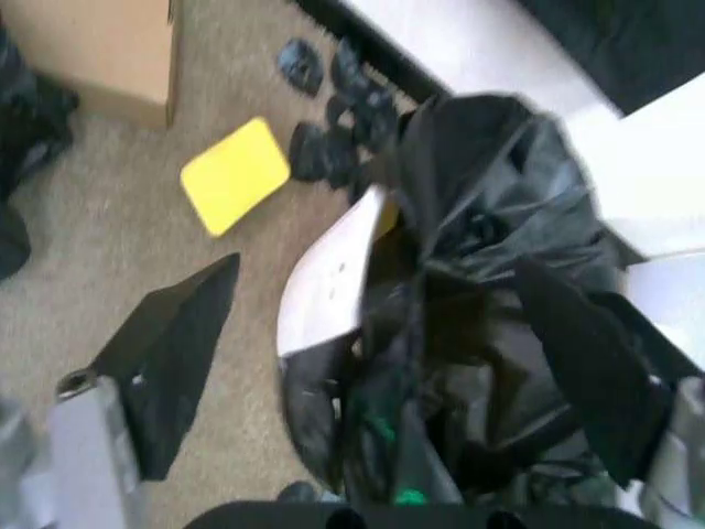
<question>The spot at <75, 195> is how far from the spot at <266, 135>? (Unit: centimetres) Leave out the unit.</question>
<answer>20.1</answer>
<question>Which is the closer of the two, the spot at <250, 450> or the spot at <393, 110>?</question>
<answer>spot at <250, 450></answer>
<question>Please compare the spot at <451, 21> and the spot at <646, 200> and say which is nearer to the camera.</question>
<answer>spot at <451, 21></answer>
